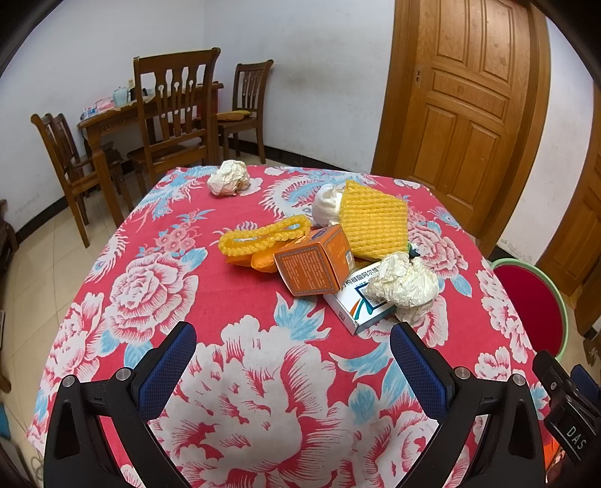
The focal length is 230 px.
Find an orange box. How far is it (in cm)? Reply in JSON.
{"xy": [314, 261], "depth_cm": 17.8}
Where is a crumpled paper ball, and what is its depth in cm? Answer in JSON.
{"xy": [228, 177], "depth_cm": 32.4}
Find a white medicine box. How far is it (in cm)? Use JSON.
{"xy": [363, 304], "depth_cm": 18.9}
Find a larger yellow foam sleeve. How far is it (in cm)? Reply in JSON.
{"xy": [374, 220], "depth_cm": 23.2}
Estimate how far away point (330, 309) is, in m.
0.207
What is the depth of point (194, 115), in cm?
96.0
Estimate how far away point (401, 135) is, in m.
1.316
